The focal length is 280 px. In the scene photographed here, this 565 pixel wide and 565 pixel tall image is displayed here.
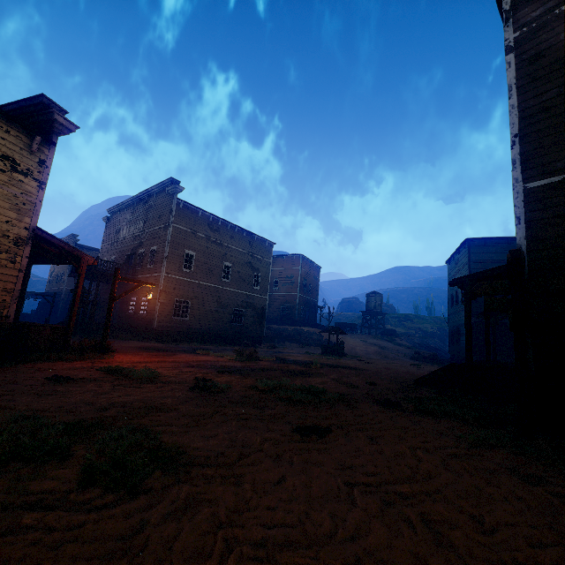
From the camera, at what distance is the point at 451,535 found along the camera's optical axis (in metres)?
2.18

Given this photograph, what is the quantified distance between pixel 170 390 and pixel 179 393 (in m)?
0.39

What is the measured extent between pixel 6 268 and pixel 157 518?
1019 centimetres

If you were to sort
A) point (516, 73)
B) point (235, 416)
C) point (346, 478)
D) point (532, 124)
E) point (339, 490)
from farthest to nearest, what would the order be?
point (516, 73), point (532, 124), point (235, 416), point (346, 478), point (339, 490)

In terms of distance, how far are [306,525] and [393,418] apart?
148 inches

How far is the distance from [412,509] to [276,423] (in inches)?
101

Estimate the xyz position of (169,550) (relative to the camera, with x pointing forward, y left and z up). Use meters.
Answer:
(1.89, 0.75, -1.79)

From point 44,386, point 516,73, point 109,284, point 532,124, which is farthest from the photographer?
point 109,284

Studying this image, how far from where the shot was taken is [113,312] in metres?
25.6

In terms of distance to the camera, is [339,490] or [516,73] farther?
[516,73]

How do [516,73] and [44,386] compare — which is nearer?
[44,386]

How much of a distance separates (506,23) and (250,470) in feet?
36.6

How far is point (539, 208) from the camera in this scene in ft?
19.5

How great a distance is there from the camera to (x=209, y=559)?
185cm

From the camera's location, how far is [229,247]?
86.8 feet

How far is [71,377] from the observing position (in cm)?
670

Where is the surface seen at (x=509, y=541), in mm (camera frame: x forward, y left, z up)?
(2115, -1702, -1940)

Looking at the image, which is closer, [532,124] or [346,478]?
[346,478]

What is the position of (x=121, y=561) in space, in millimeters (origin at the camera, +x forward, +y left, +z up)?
(1753, 1000, -1728)

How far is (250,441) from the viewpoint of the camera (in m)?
3.87

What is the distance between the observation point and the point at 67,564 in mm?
1702

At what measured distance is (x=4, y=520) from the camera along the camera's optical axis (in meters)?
2.01

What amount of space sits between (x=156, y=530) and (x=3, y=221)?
34.9 ft
